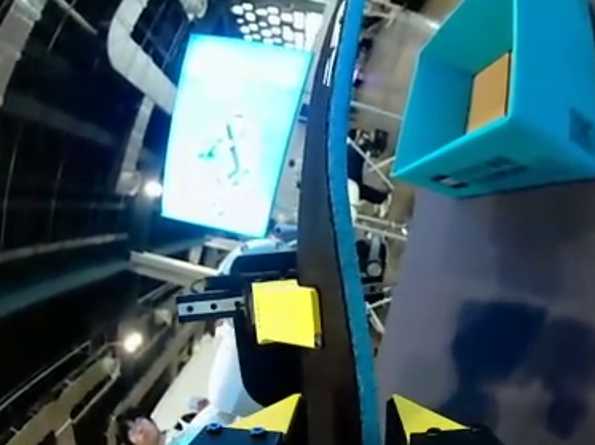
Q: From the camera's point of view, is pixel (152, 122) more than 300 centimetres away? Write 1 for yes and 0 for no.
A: 1
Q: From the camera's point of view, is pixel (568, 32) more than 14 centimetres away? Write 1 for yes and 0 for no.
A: 1
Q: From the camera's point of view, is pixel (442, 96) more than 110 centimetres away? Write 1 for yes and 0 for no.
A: 0
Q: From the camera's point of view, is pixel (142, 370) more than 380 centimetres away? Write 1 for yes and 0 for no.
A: 1
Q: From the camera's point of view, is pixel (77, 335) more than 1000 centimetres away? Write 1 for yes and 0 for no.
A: 0
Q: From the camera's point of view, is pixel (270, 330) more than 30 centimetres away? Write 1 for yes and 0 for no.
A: 0
